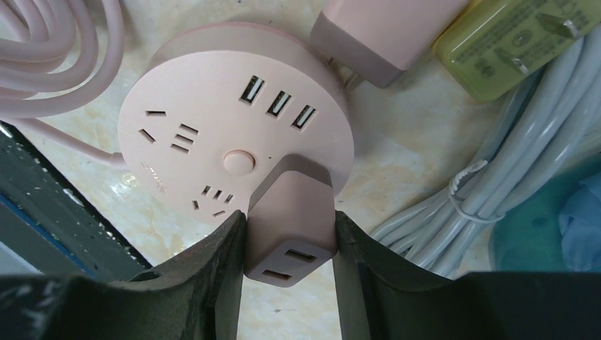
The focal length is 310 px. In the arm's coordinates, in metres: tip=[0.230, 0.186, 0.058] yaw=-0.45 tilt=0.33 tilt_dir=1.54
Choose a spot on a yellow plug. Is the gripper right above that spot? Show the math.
Yellow plug: at (509, 35)
Where the gripper would land: (292, 214)
Offset right in the image: about 0.068 m
Offset up in the image: about 0.084 m
Image right, in the arm's axes = (cos(yaw), sin(yaw)) = (cos(-0.45), sin(-0.45)) = (0.900, -0.435)
Image up, in the arm's axes = (-sin(yaw), cos(yaw)) = (0.435, 0.900)
Move = offset right * image right + offset up * image up = 0.068 * (0.900, -0.435) + 0.084 * (0.435, 0.900) = (0.098, 0.046) m
New position = tip + move = (0.230, 0.186) + (0.098, 0.046) = (0.328, 0.232) m
Distance to move = sqrt(0.098^2 + 0.046^2) = 0.108 m
Lined up (within 0.02 m)? 0.108 >= 0.02, so no
